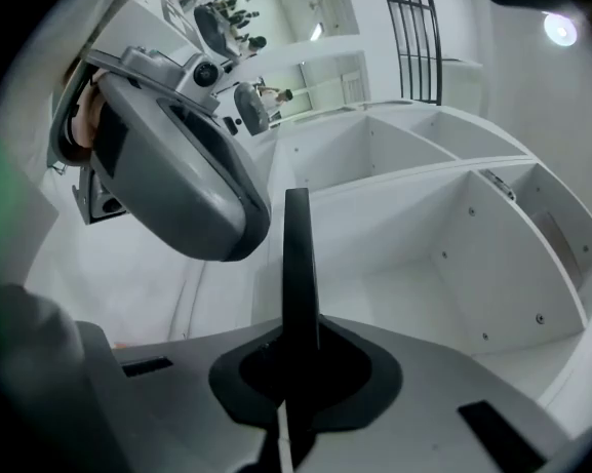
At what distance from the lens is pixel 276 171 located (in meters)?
0.326

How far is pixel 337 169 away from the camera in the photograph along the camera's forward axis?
0.598 m

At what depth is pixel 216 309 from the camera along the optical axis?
44.1 centimetres

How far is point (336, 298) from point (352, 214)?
225 millimetres

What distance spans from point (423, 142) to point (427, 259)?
0.904 feet

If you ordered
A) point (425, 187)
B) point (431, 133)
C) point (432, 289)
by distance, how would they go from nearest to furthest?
point (425, 187), point (432, 289), point (431, 133)

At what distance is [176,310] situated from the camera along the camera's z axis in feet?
1.534

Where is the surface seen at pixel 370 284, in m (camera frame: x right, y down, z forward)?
(0.175, 0.114, 0.334)

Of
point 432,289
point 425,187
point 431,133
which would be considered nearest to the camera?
point 425,187

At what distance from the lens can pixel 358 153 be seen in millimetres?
543

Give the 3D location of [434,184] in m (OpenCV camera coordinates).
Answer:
(0.195, -0.075, 0.167)

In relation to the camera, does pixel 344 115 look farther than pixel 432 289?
Yes

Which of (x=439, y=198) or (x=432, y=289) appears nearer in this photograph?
(x=439, y=198)

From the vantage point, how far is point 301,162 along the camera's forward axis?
0.585m

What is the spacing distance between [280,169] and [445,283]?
18.95 inches

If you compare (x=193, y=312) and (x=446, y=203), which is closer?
(x=446, y=203)

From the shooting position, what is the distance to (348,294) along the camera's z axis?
0.340 metres

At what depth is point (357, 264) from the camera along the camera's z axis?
308 millimetres

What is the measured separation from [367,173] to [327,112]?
363 millimetres

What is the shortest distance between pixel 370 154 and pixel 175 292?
36.39 inches

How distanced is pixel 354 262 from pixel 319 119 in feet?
1.691

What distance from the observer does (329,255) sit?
0.275 metres

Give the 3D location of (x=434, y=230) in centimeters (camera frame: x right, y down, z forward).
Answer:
(27.4, -1.2, 24.3)
